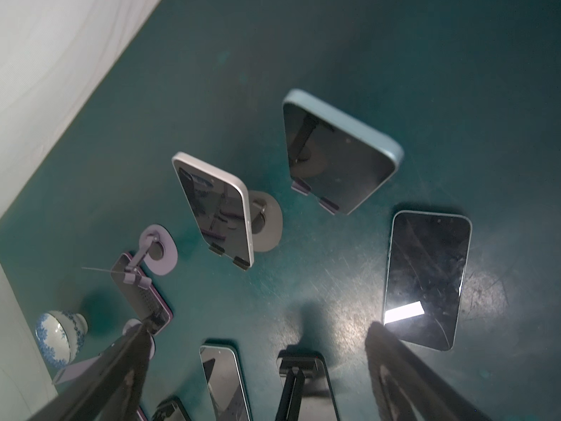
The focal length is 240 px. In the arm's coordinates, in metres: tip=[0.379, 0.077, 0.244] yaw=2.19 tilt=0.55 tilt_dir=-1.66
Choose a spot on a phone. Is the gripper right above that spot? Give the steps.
Phone: at (429, 238)
Where the gripper would land: (332, 224)
Gap right in the image ≈ 0.103 m
Gap up in the image ≈ -0.005 m
Image right, in the arm's axes = (cos(yaw), sin(yaw)) = (cos(2.19), sin(2.19)) = (-0.580, 0.814)
Image up, in the arm's axes = (-sin(yaw), cos(yaw)) = (-0.814, -0.580)
Move = gap right × image right + gap up × image up = 0.103 × (-0.580, 0.814) + (-0.005) × (-0.814, -0.580) = (-0.056, 0.087) m
Goal = tip + move = (0.379, 0.077) + (-0.056, 0.087) = (0.323, 0.164) m
Distance to move = √((-0.056)² + 0.087²) = 0.103 m
Lined up (within 0.02 m)? 0.103 ≥ 0.02, so no
